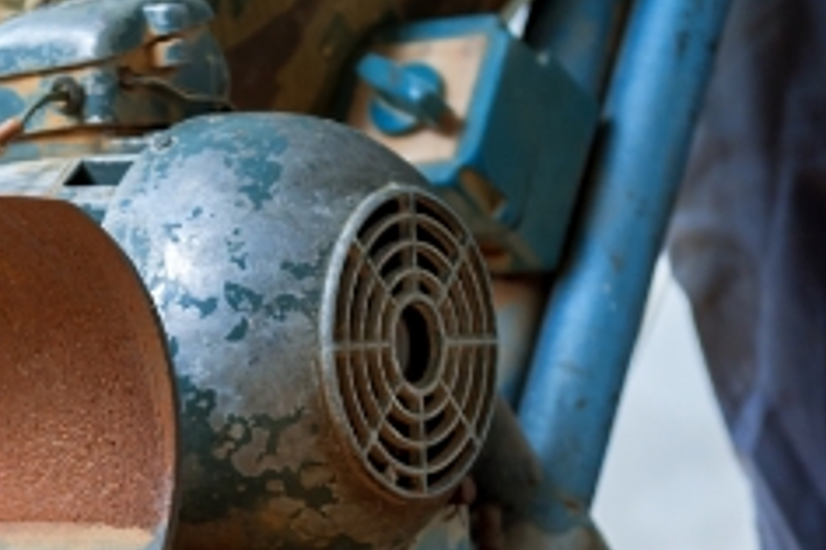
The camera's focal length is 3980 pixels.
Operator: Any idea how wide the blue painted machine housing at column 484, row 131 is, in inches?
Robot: My estimate is 3.3in.
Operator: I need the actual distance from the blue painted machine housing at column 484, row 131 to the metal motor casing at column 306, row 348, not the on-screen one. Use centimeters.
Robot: Somewhere around 28.2cm.
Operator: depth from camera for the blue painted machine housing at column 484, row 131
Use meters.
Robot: Maybe 1.908m.
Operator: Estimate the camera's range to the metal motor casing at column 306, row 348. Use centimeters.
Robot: 167.2cm from the camera.
